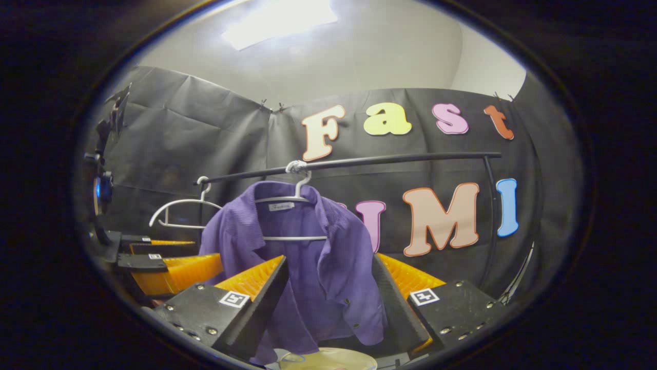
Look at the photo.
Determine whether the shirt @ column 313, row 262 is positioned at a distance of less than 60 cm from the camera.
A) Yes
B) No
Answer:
A)
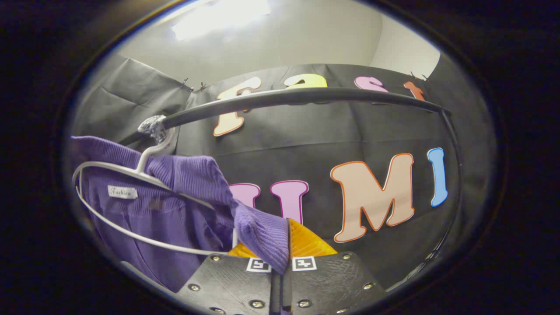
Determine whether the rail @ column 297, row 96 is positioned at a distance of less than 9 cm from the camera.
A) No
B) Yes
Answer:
A)
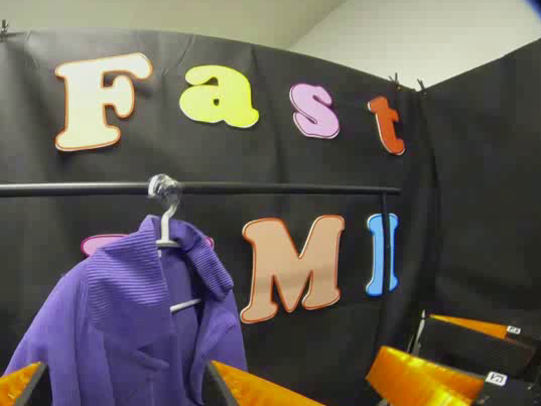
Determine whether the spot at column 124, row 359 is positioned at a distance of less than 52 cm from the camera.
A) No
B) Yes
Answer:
B)
